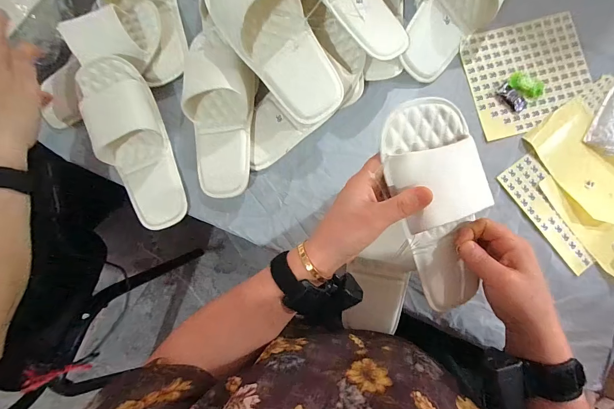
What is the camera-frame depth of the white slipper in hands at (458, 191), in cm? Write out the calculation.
Opposite edges: (408, 101), (475, 295)
Physical span across the view: about 20.7 cm
Span in the image = sqrt((475 - 408)^2 + (295 - 101)^2) = 205 px
Focal length: about 310 px
Depth = focal length * physical span / span in the image = 310 * 20.7 / 205 = 31.3 cm
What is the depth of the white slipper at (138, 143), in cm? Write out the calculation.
Opposite edges: (100, 58), (161, 230)
Physical span across the view: about 25.8 cm
Span in the image = sqrt((161 - 100)^2 + (230 - 58)^2) = 182 px
Depth = focal length * physical span / span in the image = 310 * 25.8 / 182 = 43.9 cm
